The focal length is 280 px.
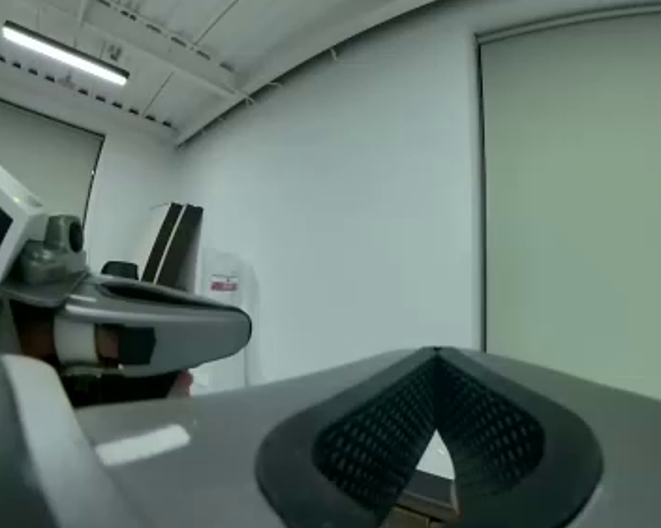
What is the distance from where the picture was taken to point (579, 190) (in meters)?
0.760

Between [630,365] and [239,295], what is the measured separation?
2146mm

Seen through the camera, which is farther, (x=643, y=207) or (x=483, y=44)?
(x=483, y=44)

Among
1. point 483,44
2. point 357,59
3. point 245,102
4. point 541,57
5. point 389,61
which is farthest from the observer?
point 245,102

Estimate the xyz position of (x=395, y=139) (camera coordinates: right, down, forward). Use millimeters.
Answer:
(281, -591, 1244)

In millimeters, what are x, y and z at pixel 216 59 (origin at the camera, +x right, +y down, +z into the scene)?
(-1053, -1568, 2049)

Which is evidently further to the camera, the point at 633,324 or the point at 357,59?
the point at 357,59

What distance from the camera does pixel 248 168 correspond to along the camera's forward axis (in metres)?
2.214

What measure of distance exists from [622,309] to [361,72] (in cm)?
179.2

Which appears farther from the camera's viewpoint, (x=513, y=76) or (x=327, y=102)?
(x=327, y=102)

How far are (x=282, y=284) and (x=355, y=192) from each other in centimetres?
73.0

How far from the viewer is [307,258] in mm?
1633

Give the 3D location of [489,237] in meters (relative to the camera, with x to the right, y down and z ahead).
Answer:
(0.649, -0.097, 1.040)

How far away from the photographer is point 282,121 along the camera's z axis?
1961 millimetres

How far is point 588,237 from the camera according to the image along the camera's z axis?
2.436 ft

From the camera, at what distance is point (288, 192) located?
70.93 inches

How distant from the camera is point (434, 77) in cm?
110.2

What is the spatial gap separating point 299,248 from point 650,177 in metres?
1.748

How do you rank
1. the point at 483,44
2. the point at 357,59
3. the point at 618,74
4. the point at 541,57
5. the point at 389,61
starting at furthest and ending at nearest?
the point at 357,59, the point at 389,61, the point at 483,44, the point at 541,57, the point at 618,74

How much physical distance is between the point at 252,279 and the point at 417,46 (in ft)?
5.784

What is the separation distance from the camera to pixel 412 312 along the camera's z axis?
115.2 cm

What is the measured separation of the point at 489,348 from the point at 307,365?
97.9 centimetres

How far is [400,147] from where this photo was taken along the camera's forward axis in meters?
1.220
